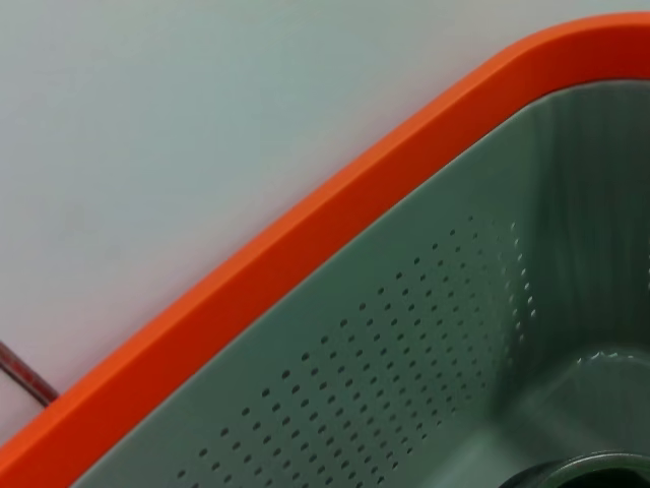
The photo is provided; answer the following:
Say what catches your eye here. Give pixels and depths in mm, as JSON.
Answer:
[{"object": "handle", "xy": [304, 244], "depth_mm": 213}]

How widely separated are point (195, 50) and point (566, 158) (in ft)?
0.53

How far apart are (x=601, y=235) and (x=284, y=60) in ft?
0.57

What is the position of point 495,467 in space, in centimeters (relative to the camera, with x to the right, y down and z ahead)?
(9.0, 11.2, 31.8)

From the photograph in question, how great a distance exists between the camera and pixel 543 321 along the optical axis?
320mm

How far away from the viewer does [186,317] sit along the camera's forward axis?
19.6 cm

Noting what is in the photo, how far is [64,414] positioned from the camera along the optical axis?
0.18 m

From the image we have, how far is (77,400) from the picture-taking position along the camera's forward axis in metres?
0.19

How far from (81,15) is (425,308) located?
172mm

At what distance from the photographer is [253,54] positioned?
0.638ft

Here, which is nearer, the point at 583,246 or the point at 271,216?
the point at 271,216

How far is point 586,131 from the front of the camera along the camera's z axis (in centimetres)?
25.4

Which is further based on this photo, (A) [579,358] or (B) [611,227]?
(A) [579,358]

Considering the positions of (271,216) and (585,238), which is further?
(585,238)

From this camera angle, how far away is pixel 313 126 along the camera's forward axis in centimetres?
21.8

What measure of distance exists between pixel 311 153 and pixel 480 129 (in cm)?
6.8

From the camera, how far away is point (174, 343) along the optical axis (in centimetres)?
19.7

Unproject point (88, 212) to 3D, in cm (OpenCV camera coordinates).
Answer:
(-6.9, -1.1, 18.6)
